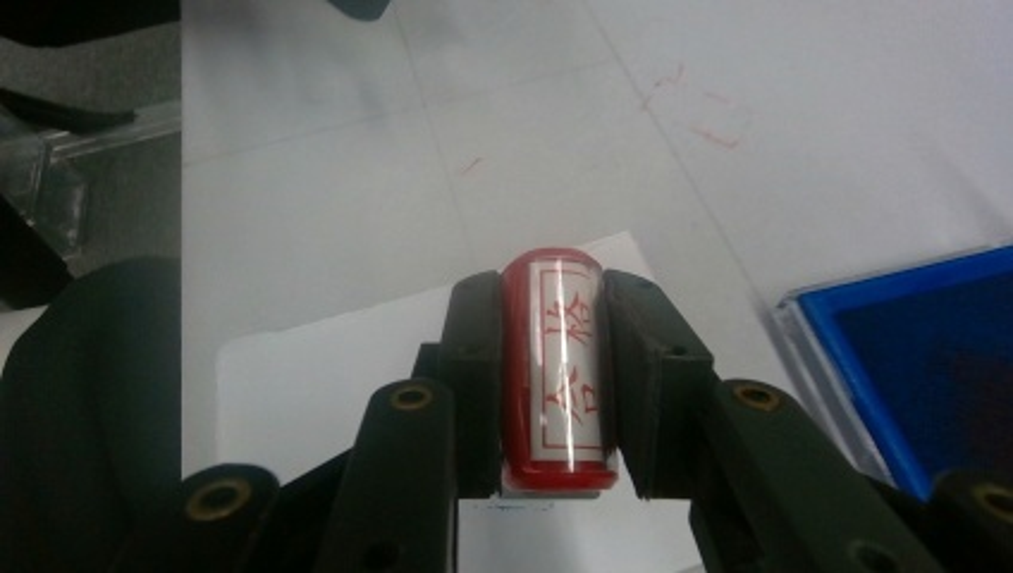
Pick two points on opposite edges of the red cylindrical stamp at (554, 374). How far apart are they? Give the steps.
Physical size ≈ 4.1 cm
Edge pixels: (548, 249), (560, 489)
Size in pixels = sqrt((560 - 548)^2 + (489 - 249)^2) = 240 px
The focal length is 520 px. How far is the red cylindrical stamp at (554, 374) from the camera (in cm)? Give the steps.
Depth = focal length * physical size / size in pixels = 520 * 4.1 / 240 = 8.9 cm
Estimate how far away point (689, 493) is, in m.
0.076
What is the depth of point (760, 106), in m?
0.222
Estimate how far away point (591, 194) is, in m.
0.204
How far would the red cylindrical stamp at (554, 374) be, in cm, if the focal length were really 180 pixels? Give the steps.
Depth = focal length * physical size / size in pixels = 180 * 4.1 / 240 = 3.1 cm
